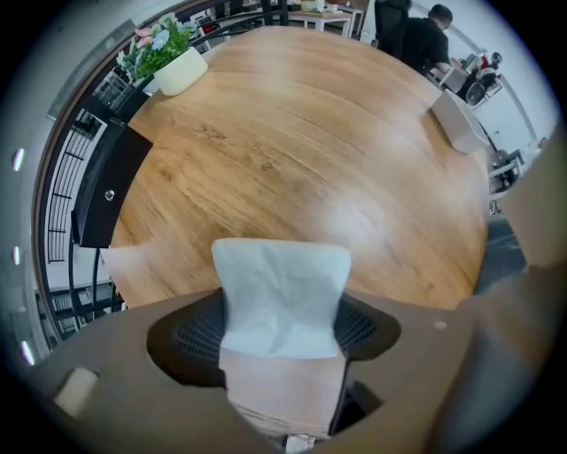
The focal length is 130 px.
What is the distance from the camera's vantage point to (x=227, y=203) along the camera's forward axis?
0.497 ft

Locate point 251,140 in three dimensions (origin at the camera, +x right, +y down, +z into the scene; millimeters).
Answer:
(-39, -111, 157)

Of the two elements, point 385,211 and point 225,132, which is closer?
point 385,211

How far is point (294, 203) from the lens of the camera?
147mm

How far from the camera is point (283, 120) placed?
157 mm

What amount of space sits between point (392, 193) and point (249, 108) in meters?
0.236

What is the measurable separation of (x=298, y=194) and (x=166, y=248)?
0.190m

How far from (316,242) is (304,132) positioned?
0.462ft

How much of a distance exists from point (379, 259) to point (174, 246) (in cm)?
26.0

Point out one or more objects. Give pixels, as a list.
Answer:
- container (458, 121)
- white paper packet (279, 266)

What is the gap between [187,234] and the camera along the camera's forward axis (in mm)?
151

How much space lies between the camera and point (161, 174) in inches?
6.36

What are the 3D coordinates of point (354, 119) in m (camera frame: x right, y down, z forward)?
(0.109, -0.157, 0.152)

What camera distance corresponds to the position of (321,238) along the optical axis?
0.142 metres

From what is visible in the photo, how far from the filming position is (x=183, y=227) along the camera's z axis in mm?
152

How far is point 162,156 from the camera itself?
16.5 centimetres
